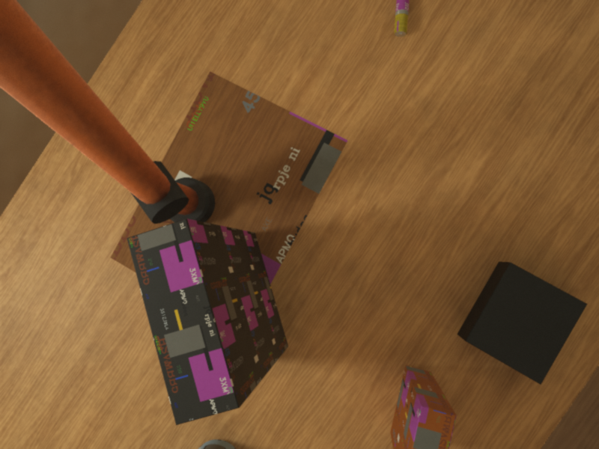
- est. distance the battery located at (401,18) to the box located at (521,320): 0.45 m
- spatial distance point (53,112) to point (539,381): 0.60 m
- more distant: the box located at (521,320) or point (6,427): point (6,427)
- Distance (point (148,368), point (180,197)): 0.30 m
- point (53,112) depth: 0.31 m
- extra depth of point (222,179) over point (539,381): 0.13 m
